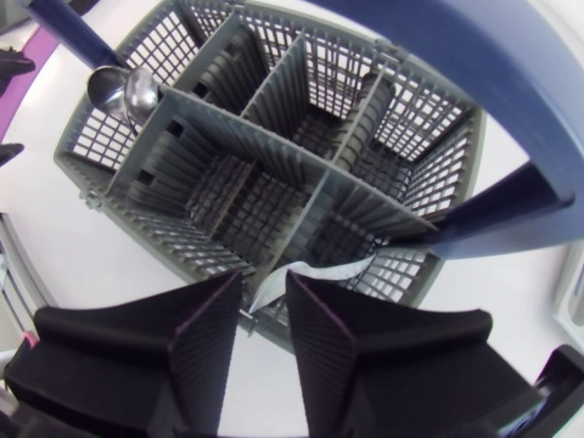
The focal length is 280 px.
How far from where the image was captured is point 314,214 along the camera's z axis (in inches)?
5.14

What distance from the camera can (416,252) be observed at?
122 millimetres

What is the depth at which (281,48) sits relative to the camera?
15.8 cm

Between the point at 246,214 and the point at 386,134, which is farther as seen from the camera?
the point at 246,214

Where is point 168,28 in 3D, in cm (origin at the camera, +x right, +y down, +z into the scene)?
(-8.9, -14.2, 15.5)

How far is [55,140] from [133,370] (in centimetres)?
41.0

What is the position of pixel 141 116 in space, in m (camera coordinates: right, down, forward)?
(-0.086, -0.059, 0.135)

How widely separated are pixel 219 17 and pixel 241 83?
53mm

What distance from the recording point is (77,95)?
0.28 metres

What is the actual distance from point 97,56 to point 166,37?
0.199 ft

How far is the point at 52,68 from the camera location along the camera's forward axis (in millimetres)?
295

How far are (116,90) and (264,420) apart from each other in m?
0.30

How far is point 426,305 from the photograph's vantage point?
8.39 inches

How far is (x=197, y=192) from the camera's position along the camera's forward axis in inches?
8.75

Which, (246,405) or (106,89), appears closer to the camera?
(106,89)

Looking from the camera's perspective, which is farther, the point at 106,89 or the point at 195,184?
the point at 195,184

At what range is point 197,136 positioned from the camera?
177mm
